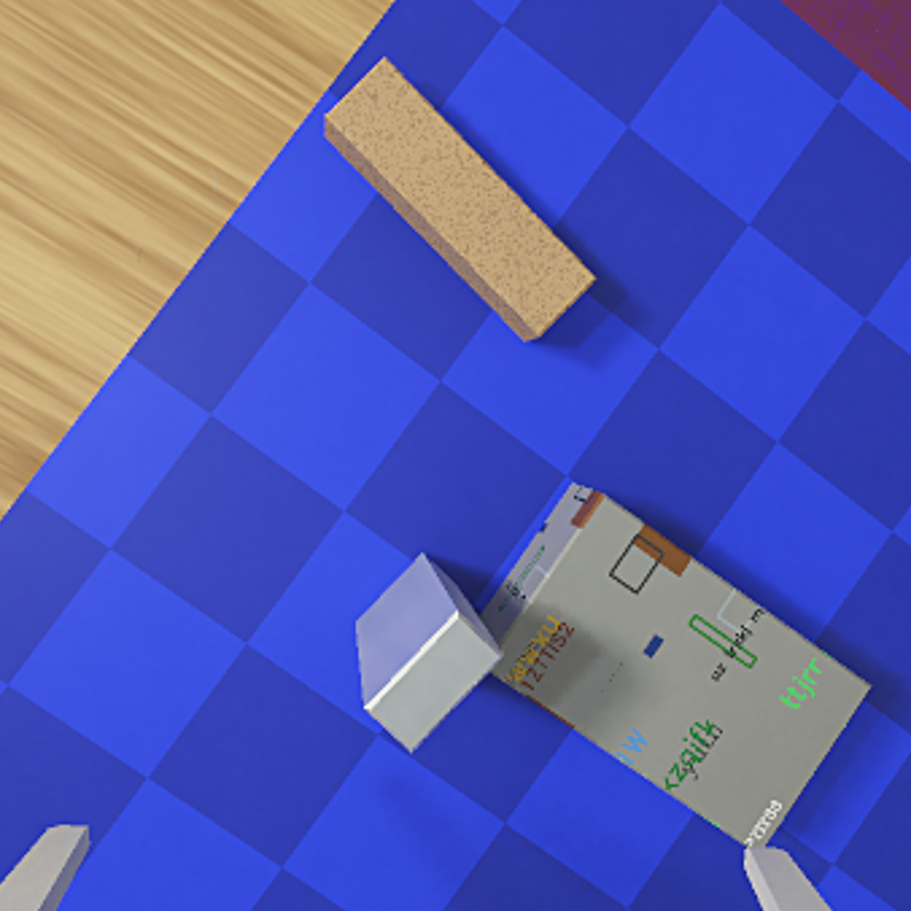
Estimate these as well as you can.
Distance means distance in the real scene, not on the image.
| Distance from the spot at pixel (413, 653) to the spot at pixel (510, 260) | 10 centimetres |
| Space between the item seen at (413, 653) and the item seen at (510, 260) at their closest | 6 centimetres |
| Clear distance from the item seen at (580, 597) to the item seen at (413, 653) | 1 centimetre |
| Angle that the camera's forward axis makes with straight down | 9 deg |
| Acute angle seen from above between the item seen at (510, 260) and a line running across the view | 45 deg |
